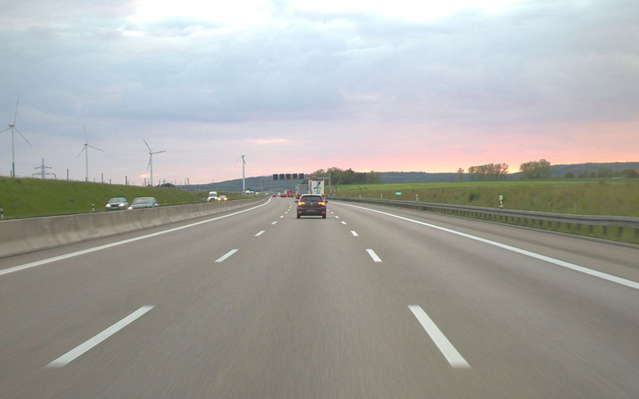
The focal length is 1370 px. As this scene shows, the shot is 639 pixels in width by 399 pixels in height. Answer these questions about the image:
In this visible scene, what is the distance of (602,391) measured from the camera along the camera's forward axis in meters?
10.6

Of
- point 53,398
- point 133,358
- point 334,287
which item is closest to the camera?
point 53,398

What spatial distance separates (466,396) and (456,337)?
13.9 ft

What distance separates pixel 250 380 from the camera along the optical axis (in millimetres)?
11243

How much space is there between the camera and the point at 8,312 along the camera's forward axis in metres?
17.5

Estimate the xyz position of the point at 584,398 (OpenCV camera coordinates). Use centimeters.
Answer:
(200, 149, 1029)

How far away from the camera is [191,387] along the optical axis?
1081 cm

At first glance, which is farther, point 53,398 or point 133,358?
point 133,358

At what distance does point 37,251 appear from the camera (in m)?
32.6

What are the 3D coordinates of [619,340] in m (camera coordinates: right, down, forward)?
(3.15, 1.47, 14.30)

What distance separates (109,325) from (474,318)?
4470 mm

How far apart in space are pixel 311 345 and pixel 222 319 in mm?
3074

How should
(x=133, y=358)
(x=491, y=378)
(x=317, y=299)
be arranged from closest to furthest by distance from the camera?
(x=491, y=378)
(x=133, y=358)
(x=317, y=299)

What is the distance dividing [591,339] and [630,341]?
1.31 ft

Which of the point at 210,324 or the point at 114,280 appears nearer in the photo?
the point at 210,324

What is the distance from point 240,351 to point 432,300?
22.2 feet

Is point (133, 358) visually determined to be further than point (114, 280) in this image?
No

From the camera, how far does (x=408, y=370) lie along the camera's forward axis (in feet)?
39.3

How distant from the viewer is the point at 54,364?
12.2 m

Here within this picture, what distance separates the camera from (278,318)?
55.2 ft

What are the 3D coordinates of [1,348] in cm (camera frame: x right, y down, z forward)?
(-313, 146, 1352)

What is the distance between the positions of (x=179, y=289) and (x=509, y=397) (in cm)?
1208

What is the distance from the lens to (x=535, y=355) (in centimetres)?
1304
